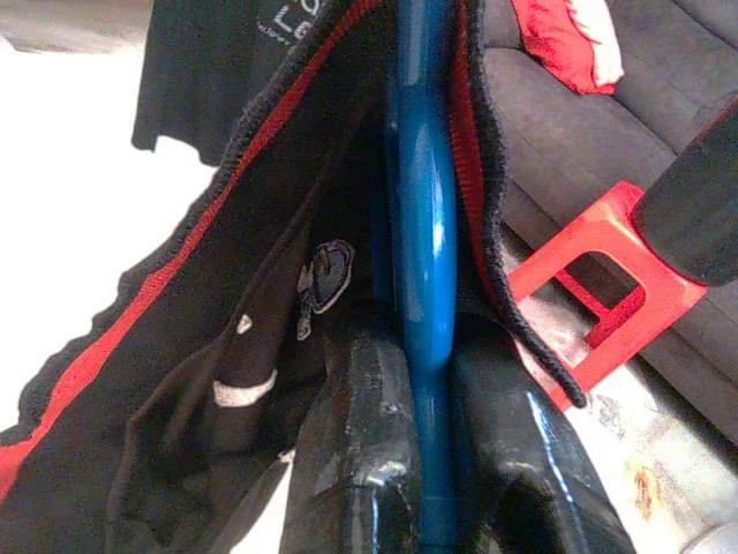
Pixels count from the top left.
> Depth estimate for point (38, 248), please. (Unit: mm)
837 mm from the camera.
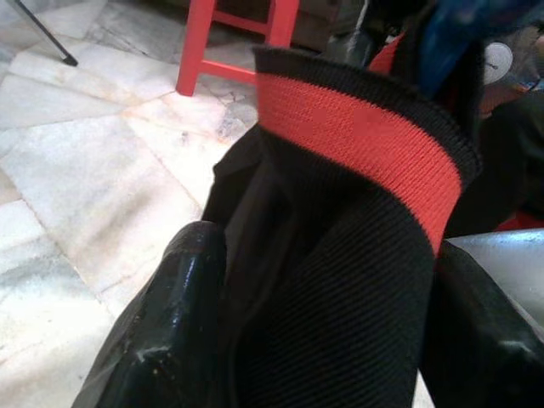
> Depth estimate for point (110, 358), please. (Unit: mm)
57 mm from the camera.
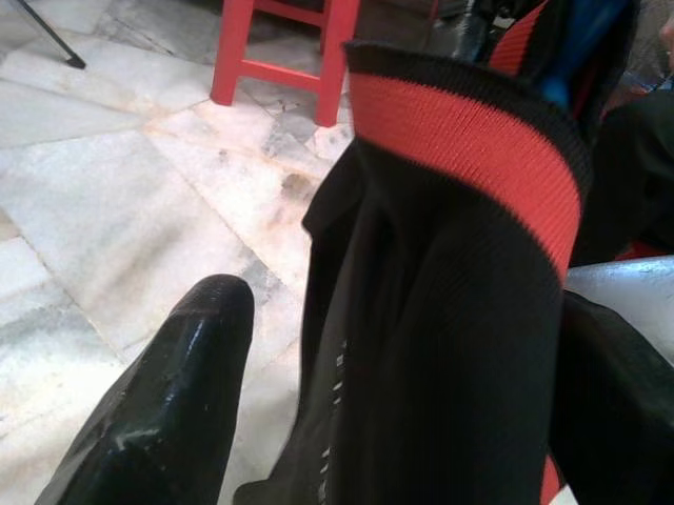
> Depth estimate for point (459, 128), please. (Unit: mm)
61 mm from the camera.
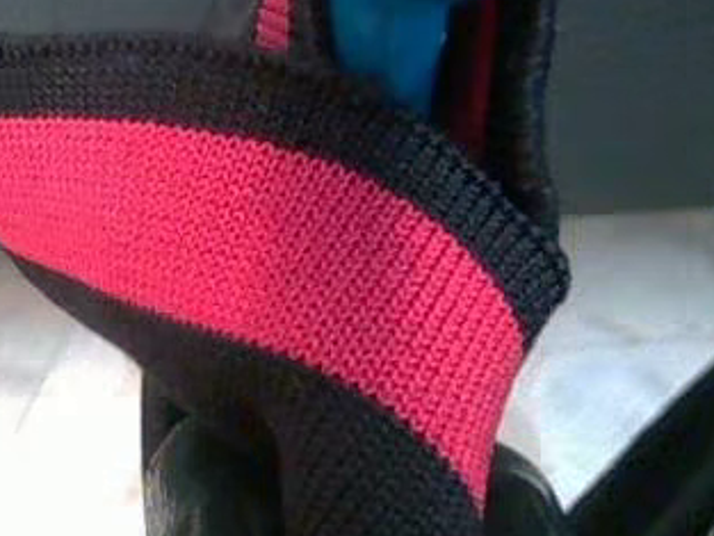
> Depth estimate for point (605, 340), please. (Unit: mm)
1069 mm from the camera.
